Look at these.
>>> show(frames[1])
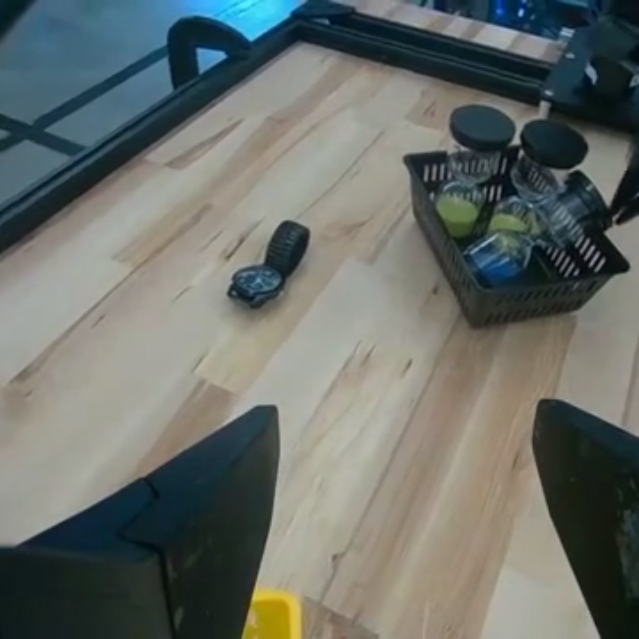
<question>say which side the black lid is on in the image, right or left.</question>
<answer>Right</answer>
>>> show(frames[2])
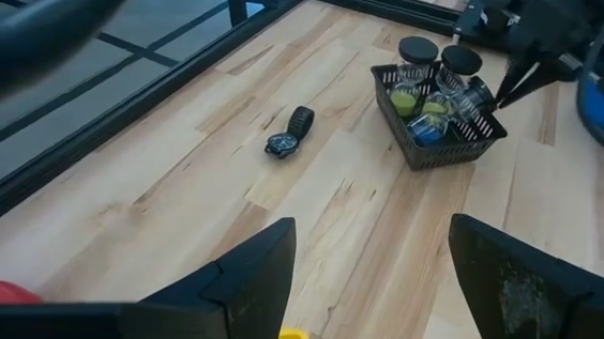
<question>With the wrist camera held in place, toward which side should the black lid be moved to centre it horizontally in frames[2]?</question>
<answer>Left</answer>
